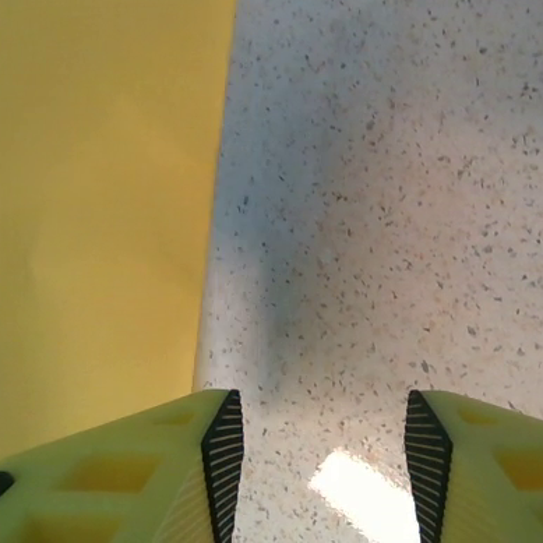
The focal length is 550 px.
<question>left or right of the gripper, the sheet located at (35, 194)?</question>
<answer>left</answer>
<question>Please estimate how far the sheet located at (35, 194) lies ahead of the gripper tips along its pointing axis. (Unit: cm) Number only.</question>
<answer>7.8</answer>
